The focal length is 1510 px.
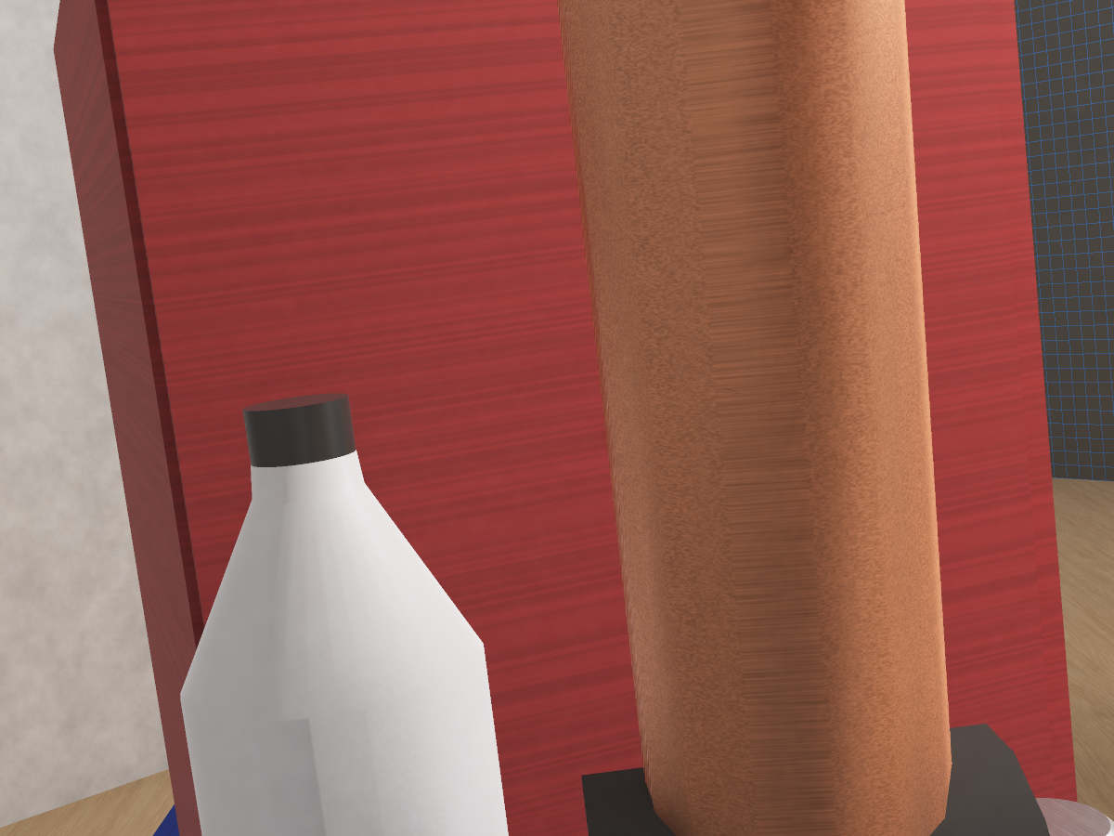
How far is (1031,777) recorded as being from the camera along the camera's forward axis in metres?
0.593

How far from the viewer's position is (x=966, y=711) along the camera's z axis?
580 millimetres

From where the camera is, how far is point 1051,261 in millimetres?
4471

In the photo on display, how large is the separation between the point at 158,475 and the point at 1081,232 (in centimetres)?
423.6

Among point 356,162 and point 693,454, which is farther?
point 356,162

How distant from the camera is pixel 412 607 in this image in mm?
417

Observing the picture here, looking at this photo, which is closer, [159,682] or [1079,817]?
[1079,817]

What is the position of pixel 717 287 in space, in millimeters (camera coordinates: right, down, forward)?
(32, -26, 303)

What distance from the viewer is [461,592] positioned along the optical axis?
1.666ft

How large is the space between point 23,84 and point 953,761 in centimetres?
266.2

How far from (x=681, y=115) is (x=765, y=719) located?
0.422ft

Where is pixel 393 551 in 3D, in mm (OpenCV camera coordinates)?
(-46, 37, 423)

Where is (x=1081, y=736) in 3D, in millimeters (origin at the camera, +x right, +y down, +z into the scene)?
(877, 532, 2523)

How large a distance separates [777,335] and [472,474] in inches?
8.58

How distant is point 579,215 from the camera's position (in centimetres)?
51.1

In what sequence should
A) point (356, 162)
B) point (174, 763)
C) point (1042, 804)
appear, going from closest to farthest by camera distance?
point (356, 162) → point (1042, 804) → point (174, 763)

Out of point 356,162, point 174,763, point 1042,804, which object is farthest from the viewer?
point 174,763

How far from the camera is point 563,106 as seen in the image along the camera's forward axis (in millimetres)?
506

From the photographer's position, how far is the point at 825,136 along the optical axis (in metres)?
0.297

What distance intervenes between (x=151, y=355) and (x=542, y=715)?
18.0 cm

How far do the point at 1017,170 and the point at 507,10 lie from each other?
21.1cm

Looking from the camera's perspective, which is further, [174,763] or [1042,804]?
[174,763]

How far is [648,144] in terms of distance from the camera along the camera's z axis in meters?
0.302
